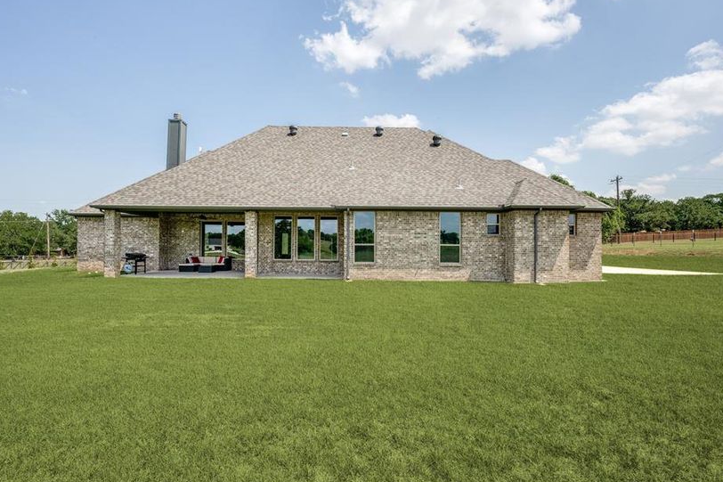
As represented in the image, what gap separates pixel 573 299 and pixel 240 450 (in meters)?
10.6

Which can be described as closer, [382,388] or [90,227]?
[382,388]

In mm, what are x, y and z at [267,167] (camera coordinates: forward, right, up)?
(18344, -4621, 3586)

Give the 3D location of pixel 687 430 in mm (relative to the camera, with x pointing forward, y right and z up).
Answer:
(3501, 2972, -1729)

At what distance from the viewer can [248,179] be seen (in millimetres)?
17553

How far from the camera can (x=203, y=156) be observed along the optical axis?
18.9 meters

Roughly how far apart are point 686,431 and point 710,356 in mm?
3073

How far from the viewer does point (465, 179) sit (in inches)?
692

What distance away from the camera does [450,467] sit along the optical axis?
9.43 feet

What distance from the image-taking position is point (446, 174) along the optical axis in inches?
708

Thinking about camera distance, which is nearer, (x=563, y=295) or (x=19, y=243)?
(x=563, y=295)

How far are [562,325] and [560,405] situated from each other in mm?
4166

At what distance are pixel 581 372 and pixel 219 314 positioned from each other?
7150mm

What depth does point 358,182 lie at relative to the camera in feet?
57.3

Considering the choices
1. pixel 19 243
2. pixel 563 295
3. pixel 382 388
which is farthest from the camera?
pixel 19 243

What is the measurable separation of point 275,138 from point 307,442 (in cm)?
1914

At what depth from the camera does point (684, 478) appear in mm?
2834

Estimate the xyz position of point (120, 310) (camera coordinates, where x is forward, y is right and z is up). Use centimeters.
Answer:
(894, -584, -168)

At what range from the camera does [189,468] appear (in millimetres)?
2823

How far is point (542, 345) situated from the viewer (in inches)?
244

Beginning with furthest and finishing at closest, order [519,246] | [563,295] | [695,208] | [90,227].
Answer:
[695,208] → [90,227] → [519,246] → [563,295]

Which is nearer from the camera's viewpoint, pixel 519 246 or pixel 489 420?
pixel 489 420

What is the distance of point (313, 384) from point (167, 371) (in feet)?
6.54
